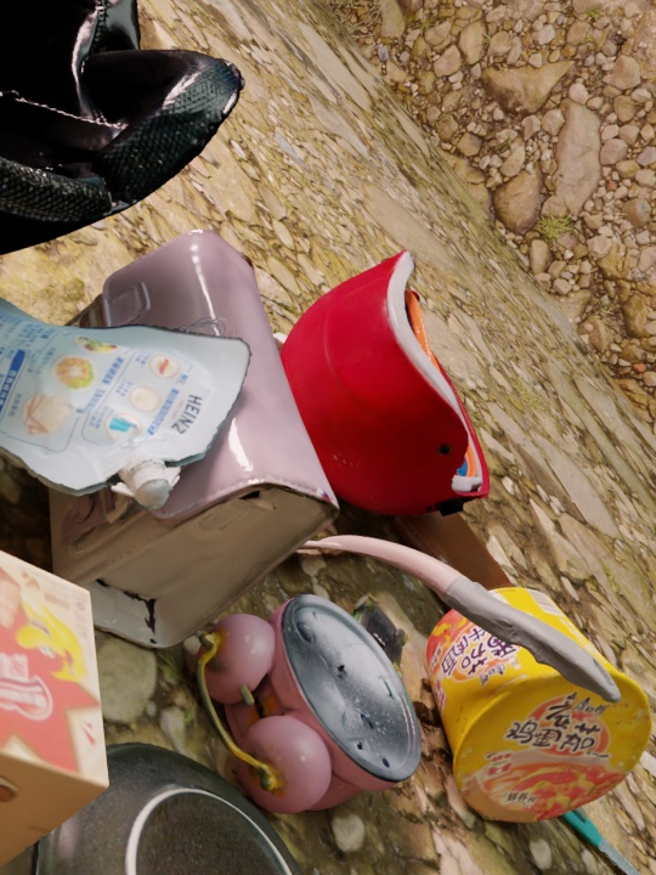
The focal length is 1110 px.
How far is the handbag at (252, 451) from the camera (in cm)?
61.3
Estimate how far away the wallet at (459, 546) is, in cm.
99.7
